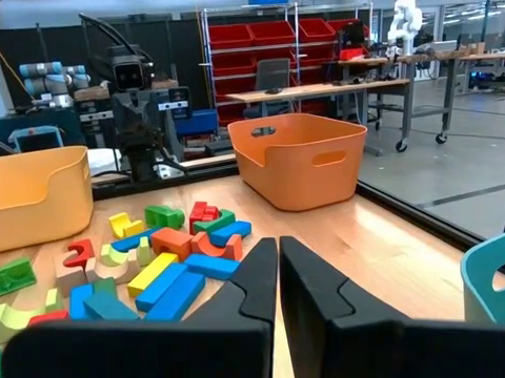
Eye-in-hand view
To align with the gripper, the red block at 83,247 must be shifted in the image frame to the right.
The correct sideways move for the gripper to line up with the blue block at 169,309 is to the left.
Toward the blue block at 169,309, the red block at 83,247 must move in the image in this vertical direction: down.
